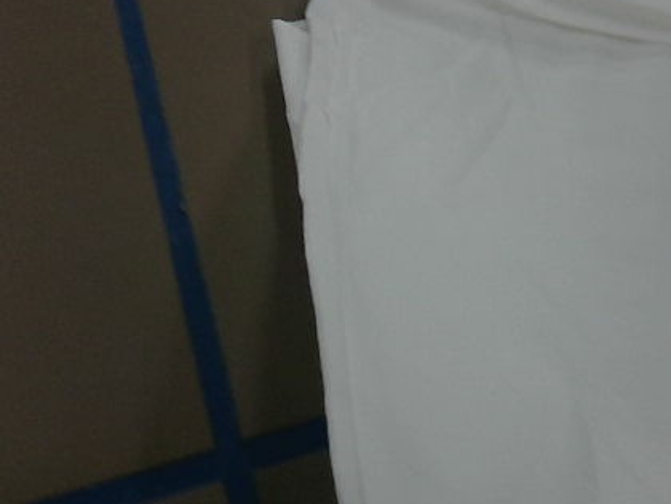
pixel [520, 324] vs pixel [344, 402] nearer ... Pixel [344, 402]
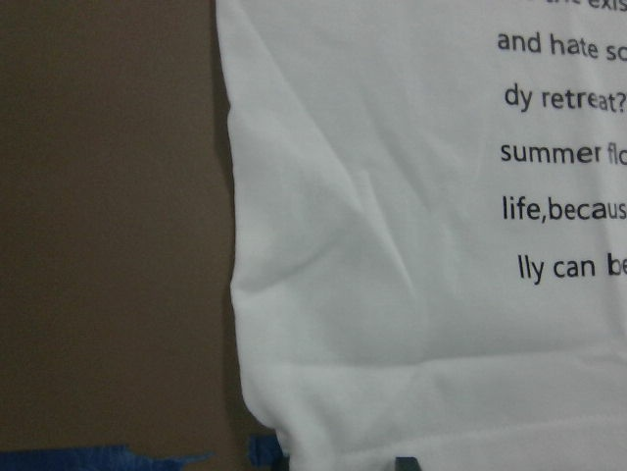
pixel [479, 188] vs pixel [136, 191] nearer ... Pixel [136, 191]
